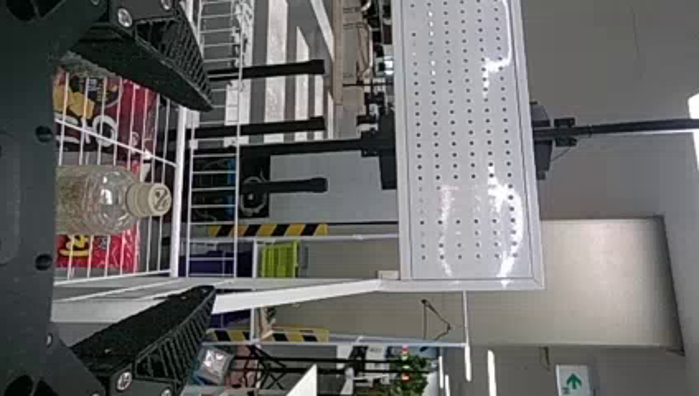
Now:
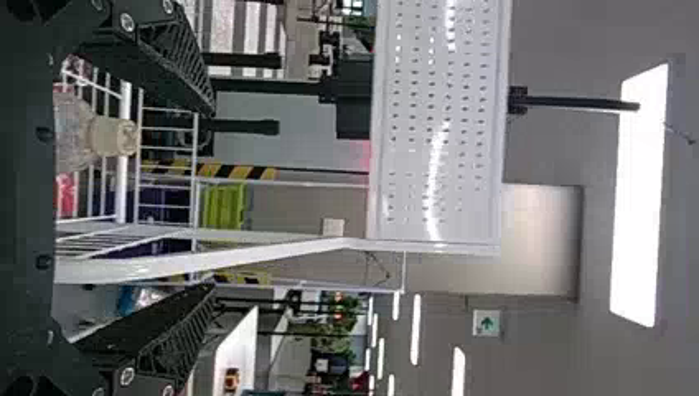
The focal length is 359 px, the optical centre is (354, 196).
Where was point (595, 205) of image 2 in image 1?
[684, 236]
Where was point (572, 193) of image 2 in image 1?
[652, 225]
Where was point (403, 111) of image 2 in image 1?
[427, 149]
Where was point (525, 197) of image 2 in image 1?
[596, 233]
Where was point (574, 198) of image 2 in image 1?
[655, 231]
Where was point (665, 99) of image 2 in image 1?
out of view
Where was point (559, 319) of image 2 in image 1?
[666, 376]
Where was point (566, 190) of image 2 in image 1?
[643, 222]
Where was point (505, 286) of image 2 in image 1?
[587, 335]
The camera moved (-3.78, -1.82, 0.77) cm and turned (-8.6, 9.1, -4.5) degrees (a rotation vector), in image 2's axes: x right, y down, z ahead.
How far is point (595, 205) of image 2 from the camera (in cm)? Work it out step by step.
Same point in image 1: (684, 236)
Lens distortion: small
Without the rotation = (684, 236) rotated by (8.6, -9.1, 4.5) degrees = (588, 201)
Parallax in x = 588 - 595 = -7 px, too small to triangulate
Estimated depth: about 204.1 cm
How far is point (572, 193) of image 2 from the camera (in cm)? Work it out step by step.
Same point in image 1: (652, 225)
Lens distortion: small
Without the rotation = (652, 225) rotated by (8.6, -9.1, 4.5) degrees = (564, 189)
Parallax in x = 564 - 572 = -8 px, too small to triangulate
Estimated depth: about 216.1 cm
